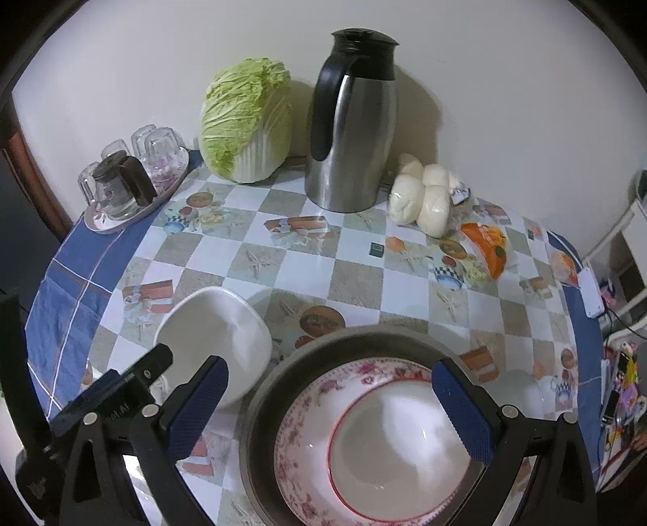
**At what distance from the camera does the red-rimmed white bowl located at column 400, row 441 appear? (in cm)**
It's 20.1 cm away.

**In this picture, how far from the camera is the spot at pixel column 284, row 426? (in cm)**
The depth is 17.6 cm.

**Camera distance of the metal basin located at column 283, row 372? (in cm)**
It's 19.7 cm away.

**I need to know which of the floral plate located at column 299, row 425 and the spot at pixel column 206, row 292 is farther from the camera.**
The spot at pixel column 206, row 292, by depth.

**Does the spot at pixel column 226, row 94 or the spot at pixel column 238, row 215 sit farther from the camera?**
The farther one is the spot at pixel column 238, row 215.

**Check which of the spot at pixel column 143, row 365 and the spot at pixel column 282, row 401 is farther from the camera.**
the spot at pixel column 282, row 401

